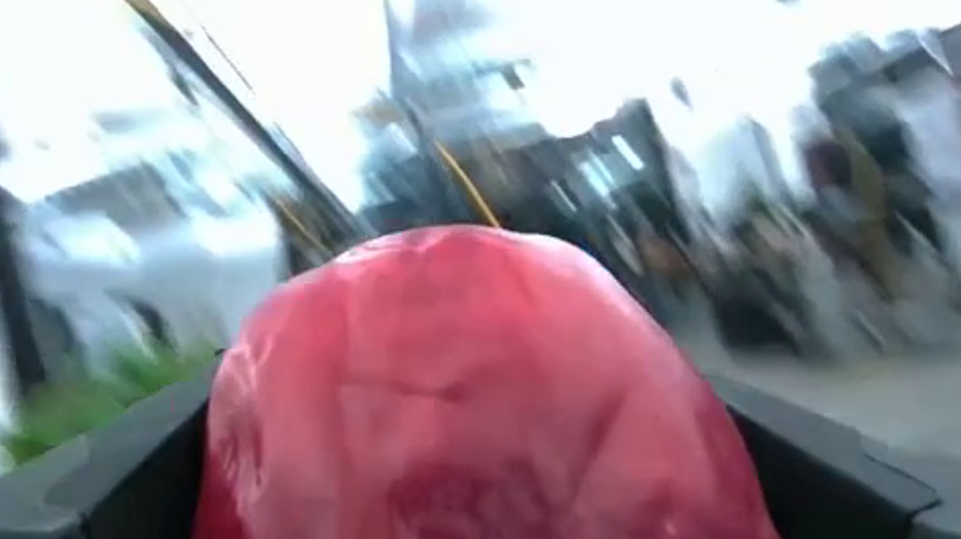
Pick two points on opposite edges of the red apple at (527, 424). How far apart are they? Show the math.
Actual size ~ 6.1 cm
Endpoints: (207, 424), (734, 424)
Apparent size = 734 - 207 = 527 px
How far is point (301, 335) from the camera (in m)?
0.077
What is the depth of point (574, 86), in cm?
429.9
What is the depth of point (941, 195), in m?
3.826
